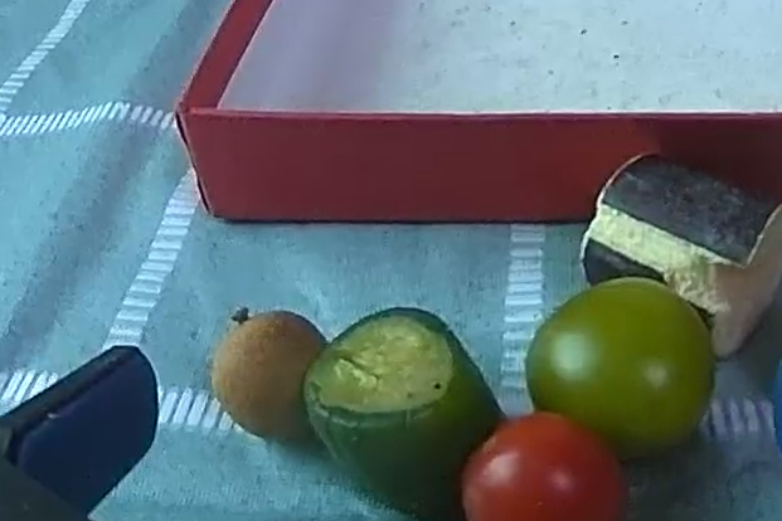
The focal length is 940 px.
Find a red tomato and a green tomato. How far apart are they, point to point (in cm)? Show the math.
Red tomato: at (545, 492), depth ≈ 14.1 cm
Green tomato: at (621, 366), depth ≈ 15.9 cm
Offset in the image plane ≈ 2.2 cm
Depth offset = 15.9 - 14.1 = 1.8 cm
Distance = √(offset in the image plane² + depth offset²) = √(2.2² + 1.8²) = 2.8 cm
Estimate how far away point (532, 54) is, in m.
0.291
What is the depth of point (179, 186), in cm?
25.0
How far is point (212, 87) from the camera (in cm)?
24.0
